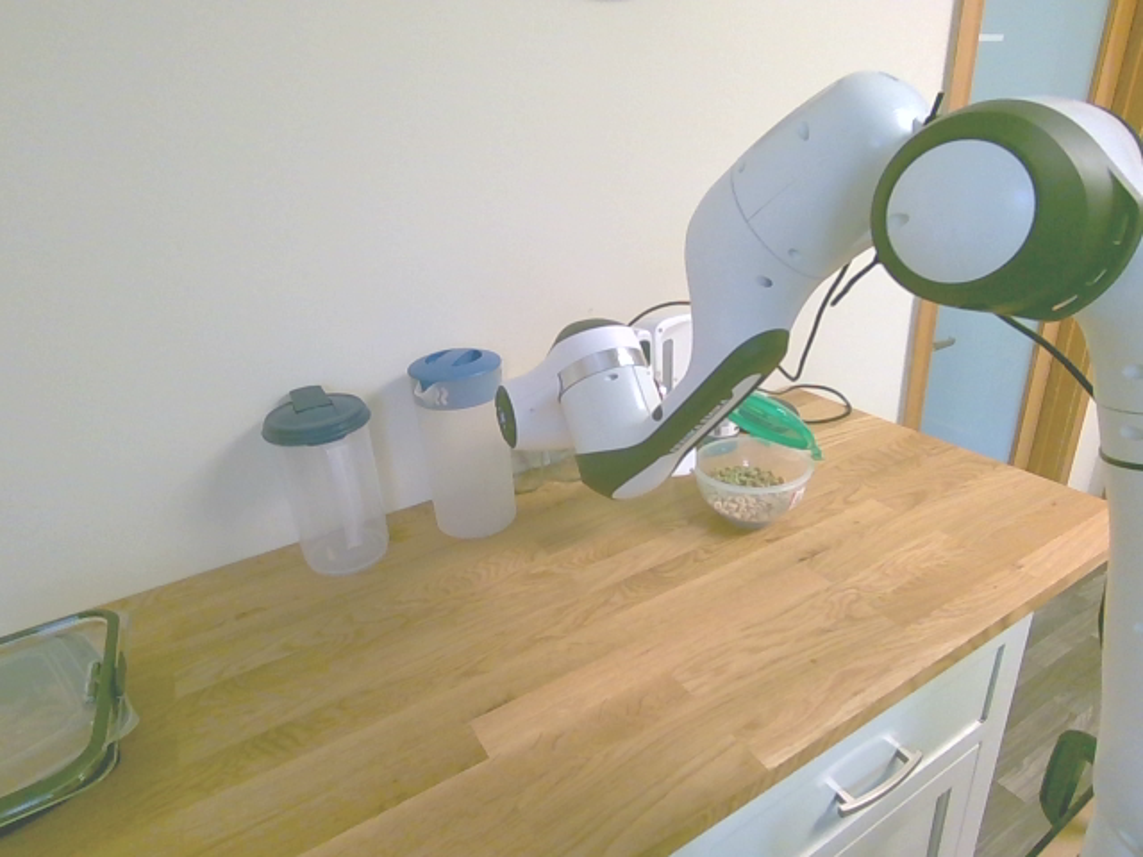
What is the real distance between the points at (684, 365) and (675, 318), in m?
0.059
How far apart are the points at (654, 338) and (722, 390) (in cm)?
25.9
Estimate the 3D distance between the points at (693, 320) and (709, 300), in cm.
2.6
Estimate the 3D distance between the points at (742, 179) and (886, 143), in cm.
9.4
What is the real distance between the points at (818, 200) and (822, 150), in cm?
2.9
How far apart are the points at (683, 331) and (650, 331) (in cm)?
4.9
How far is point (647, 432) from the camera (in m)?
0.625
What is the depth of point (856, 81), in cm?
43.0
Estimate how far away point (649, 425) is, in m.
0.623
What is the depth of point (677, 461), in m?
0.658
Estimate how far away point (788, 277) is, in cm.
49.7
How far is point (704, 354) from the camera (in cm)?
55.2
